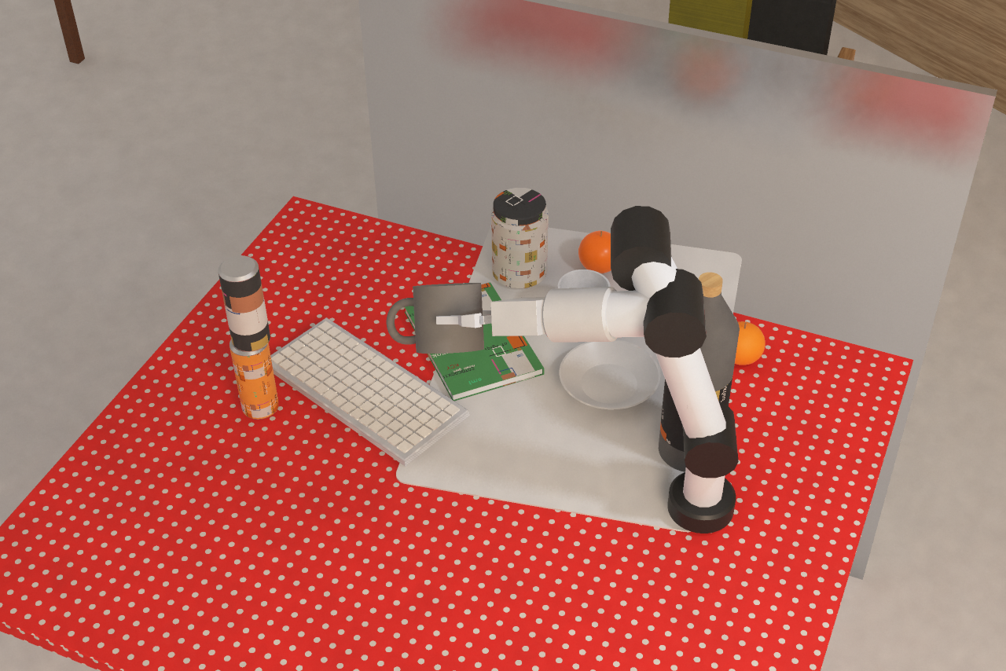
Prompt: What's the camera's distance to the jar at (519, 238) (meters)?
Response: 2.10 m

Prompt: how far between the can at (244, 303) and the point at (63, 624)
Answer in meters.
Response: 0.47 m

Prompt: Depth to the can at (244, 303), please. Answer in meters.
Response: 1.82 m

